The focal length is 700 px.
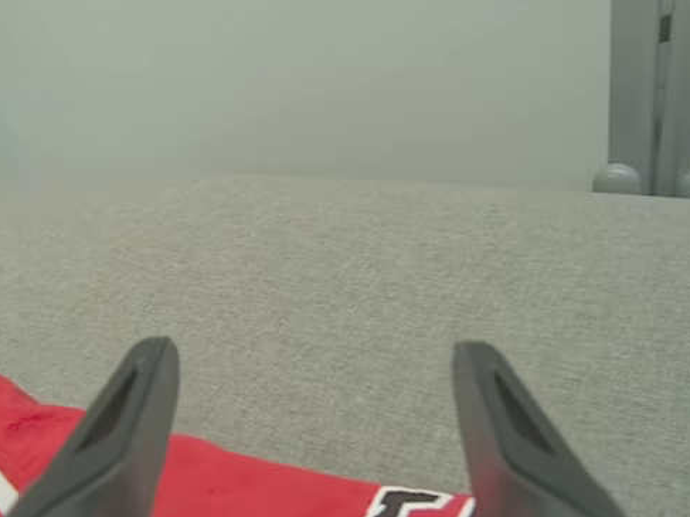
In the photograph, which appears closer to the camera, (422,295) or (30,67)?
(422,295)

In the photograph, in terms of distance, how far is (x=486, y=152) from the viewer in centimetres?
68.4

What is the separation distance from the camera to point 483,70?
0.640m

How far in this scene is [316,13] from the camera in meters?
0.674

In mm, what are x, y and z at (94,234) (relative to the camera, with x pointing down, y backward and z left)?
(-16, -435, 160)

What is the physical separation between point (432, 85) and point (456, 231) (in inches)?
13.69

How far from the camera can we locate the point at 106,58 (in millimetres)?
808

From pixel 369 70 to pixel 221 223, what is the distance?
0.325 m

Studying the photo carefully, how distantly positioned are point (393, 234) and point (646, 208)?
12.1 cm

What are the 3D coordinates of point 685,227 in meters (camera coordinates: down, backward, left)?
(-0.014, -0.327, -0.152)

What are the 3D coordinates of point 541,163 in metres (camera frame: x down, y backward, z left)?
(-0.087, -0.667, -0.180)

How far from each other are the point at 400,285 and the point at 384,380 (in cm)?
6.5

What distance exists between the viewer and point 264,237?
0.388 m

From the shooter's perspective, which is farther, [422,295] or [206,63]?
[206,63]

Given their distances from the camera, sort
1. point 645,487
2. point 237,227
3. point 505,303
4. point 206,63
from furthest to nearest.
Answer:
1. point 206,63
2. point 237,227
3. point 505,303
4. point 645,487

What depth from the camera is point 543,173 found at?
2.200 feet

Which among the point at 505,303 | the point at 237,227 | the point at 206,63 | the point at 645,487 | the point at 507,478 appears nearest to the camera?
the point at 507,478

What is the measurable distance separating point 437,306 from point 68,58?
0.699 m

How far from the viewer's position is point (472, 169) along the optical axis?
0.699 m

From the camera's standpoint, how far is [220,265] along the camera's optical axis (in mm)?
370

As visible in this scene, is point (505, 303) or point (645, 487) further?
point (505, 303)

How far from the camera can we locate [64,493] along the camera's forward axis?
72 millimetres

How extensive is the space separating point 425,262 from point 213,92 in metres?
0.513
